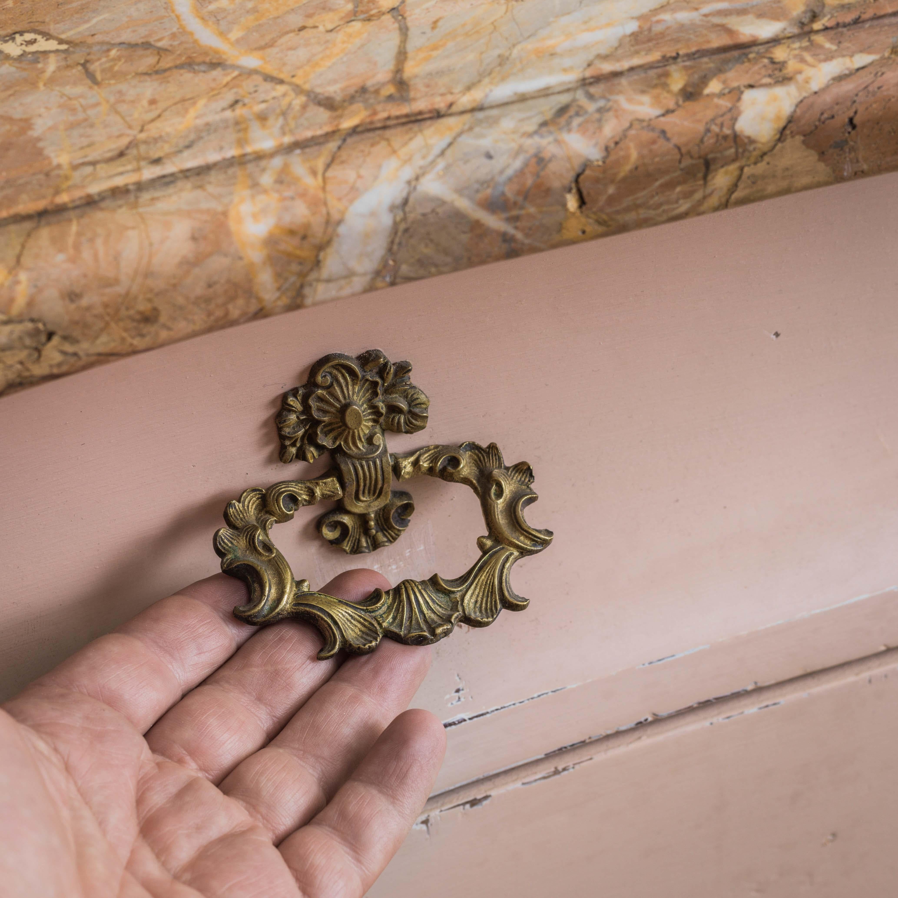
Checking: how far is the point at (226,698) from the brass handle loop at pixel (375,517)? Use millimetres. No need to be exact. 65
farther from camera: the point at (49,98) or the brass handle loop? brass handle loop
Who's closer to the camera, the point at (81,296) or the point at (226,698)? point at (81,296)
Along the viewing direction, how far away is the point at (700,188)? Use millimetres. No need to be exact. 266
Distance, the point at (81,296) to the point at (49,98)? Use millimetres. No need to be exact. 53
